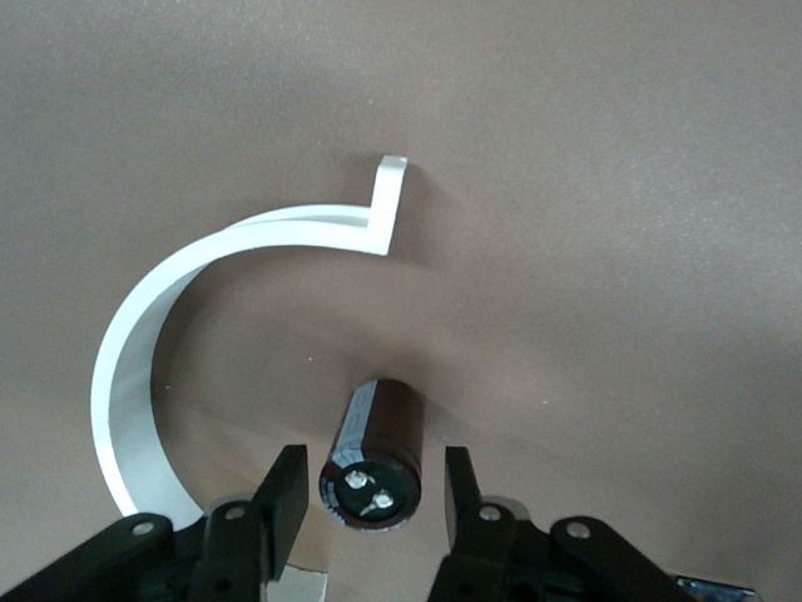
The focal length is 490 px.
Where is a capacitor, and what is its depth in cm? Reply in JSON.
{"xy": [371, 470], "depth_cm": 13.0}
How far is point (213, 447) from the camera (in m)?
0.188
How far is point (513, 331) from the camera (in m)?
0.166
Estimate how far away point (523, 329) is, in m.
0.165
